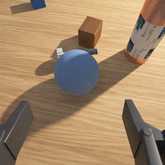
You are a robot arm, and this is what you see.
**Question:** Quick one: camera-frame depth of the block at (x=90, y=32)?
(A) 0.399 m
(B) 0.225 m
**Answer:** (B) 0.225 m

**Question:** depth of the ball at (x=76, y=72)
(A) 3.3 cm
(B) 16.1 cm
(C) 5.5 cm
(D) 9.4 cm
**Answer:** (B) 16.1 cm

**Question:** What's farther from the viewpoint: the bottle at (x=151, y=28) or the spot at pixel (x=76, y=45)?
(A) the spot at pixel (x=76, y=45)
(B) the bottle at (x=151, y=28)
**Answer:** (A) the spot at pixel (x=76, y=45)

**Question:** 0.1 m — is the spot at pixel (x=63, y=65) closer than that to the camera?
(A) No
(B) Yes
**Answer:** (A) No

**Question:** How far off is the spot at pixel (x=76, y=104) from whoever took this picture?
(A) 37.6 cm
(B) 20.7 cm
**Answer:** (B) 20.7 cm

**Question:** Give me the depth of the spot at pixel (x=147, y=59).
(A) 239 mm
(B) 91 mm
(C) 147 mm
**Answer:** (A) 239 mm

